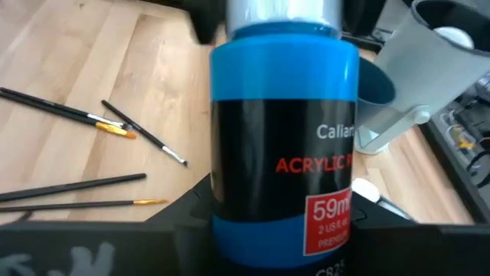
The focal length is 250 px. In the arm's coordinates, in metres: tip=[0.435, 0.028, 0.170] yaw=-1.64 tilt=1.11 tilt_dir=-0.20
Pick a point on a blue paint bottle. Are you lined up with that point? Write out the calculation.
Blue paint bottle: pixel (283, 130)
Going straight down, the gripper lands at: (266, 181)
Gap right in the picture ≈ -0.016 m, ignoring height (the point only appears right of the landing spot because of the viewpoint)
Gap up in the picture ≈ -0.021 m, ignoring height (the point only appears above the landing spot because of the viewpoint)
Picture right, in the arm's axes = (cos(yaw), sin(yaw)) = (cos(-1.64), sin(-1.64)) = (-0.069, -0.998)
Picture up, in the arm's axes = (-sin(yaw), cos(yaw)) = (0.998, -0.069)
Move = gap right × picture right + gap up × picture up = -0.016 × (-0.069, -0.998) + (-0.021) × (0.998, -0.069) = (-0.020, 0.017) m
New position = tip + move = (0.435, 0.028) + (-0.020, 0.017) = (0.415, 0.045) m
Length of the move = √((-0.020)² + 0.017²) = 0.026 m
Lined up (within 0.02 m)? 0.026 ≥ 0.02, so no
